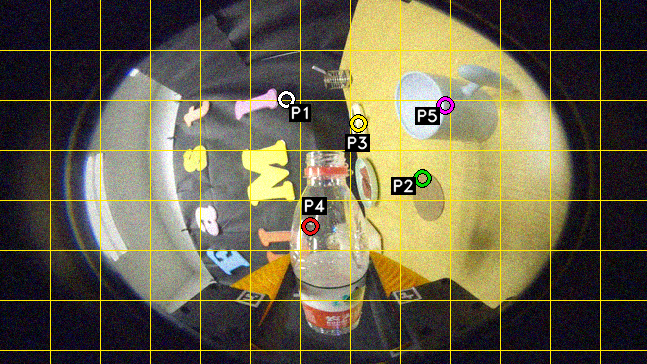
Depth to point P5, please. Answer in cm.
7.6 cm

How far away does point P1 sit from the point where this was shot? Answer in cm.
77.4 cm

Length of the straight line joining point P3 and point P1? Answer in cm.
49.7 cm

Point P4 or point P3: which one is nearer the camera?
point P4

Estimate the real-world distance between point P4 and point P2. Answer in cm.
26.6 cm

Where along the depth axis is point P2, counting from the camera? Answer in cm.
27.5 cm

